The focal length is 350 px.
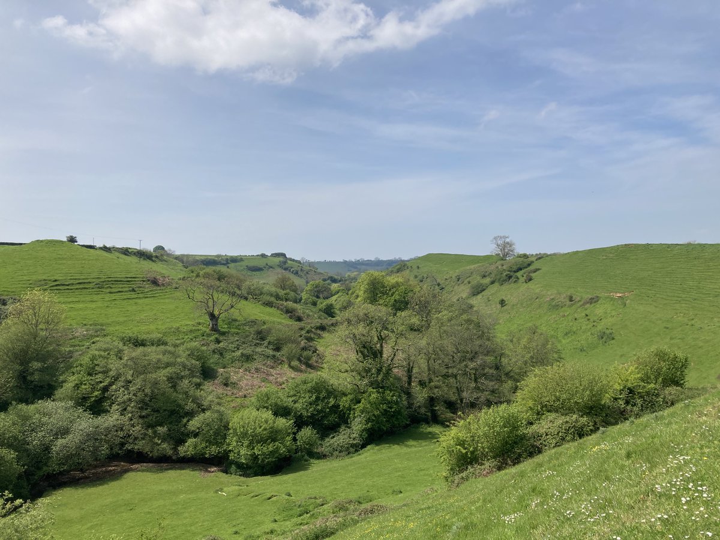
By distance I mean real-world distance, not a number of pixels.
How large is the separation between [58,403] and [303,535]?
34894mm

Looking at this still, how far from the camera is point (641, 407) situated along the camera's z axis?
92.8 ft

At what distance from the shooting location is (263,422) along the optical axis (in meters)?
39.7

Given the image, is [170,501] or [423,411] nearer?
[170,501]

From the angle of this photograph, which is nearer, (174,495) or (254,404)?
(174,495)

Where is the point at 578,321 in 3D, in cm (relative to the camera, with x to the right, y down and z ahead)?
(4910, 1168, 7950)

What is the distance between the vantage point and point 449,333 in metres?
53.2

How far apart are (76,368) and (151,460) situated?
54.4 ft

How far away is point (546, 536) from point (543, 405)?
77.6 feet

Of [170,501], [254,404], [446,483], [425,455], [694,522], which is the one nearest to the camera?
[694,522]

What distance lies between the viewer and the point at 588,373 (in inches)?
1196

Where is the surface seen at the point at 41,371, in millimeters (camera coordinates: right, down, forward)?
(-41099, 13132, 45594)

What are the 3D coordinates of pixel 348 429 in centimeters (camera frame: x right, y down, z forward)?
(-149, 2136, 4734)

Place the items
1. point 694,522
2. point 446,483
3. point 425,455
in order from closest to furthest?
point 694,522
point 446,483
point 425,455

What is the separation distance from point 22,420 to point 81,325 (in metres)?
34.6

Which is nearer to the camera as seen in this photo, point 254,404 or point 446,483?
point 446,483

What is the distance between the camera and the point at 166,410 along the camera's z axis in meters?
42.6

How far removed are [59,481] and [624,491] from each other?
4600 cm

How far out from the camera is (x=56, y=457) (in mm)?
33094

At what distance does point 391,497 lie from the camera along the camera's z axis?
26344mm

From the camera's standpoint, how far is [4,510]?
17.3 metres

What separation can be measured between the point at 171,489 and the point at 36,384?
27231 mm

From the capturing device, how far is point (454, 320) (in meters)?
61.8
